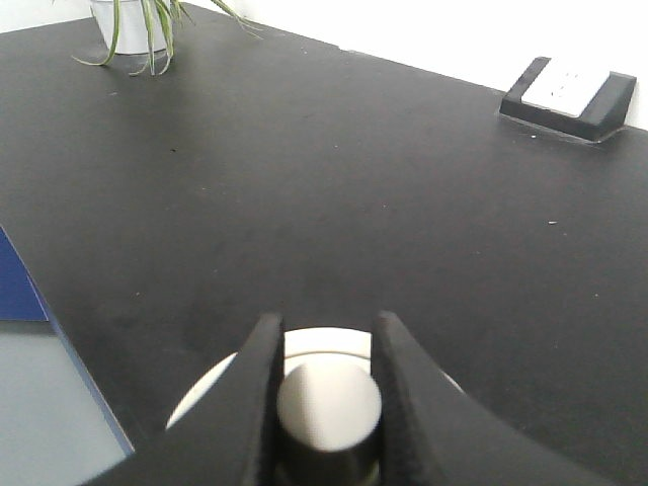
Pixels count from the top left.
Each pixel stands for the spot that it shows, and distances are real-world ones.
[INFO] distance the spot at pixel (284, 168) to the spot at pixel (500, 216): 10.6 in
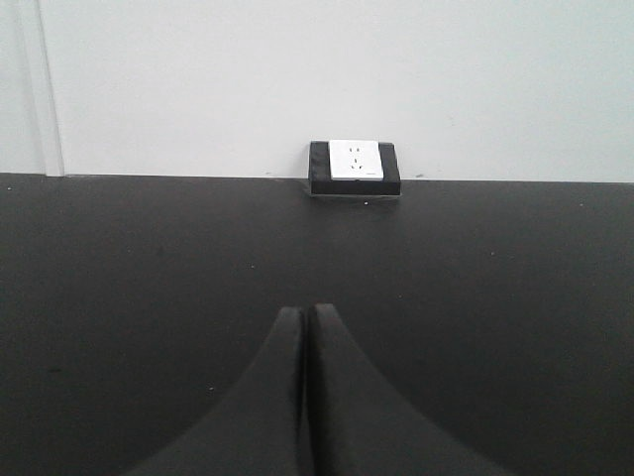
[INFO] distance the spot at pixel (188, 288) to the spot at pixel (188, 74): 16.9 in
